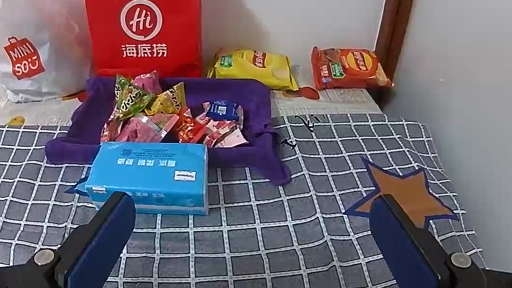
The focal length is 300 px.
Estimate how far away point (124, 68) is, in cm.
57.6
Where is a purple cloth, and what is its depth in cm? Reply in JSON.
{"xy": [78, 145], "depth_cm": 40.0}
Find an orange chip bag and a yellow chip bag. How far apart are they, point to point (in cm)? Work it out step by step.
Orange chip bag: pixel (336, 66), depth ≈ 66.8 cm
Yellow chip bag: pixel (269, 68), depth ≈ 63.9 cm
Difference in the image plane ≈ 15.9 cm
Depth difference = 66.8 − 63.9 = 2.9 cm
Straight-line distance = √(difference in the image plane² + depth difference²) = √(15.9² + 2.9²) = 16.2 cm
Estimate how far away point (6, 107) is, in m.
0.51
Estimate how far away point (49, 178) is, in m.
0.38
